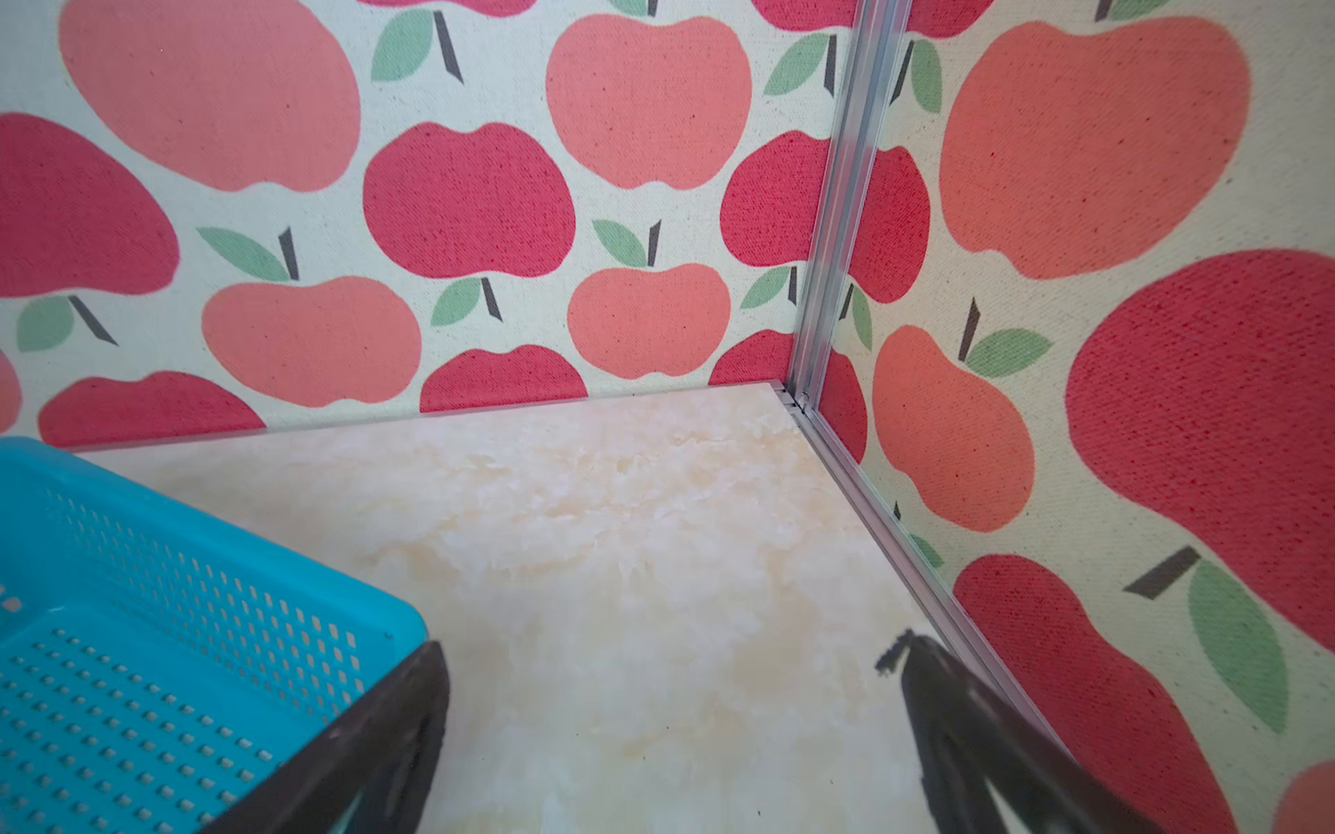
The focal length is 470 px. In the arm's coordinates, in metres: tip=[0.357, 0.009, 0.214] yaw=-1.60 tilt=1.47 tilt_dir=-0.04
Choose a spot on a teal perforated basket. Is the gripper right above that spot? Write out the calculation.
Teal perforated basket: pixel (144, 577)
Going straight down, the gripper lands: below the picture
Error right in the picture ≈ -0.306 m
Error up in the picture ≈ 0.130 m
Picture right, in the arm's axes = (cos(yaw), sin(yaw)) = (cos(-1.60), sin(-1.60)) = (-0.029, -1.000)
Picture up, in the arm's axes = (-sin(yaw), cos(yaw)) = (1.000, -0.029)
Move = error right · picture right + error up · picture up = -0.306 · (-0.029, -1.000) + 0.130 · (1.000, -0.029) = (0.139, 0.302) m
Goal = tip + move = (0.357, 0.009) + (0.139, 0.302) = (0.496, 0.311) m
Length of the move = √(0.139² + 0.302²) = 0.332 m
Lined up (within 0.02 m)? 0.332 ≥ 0.02, so no
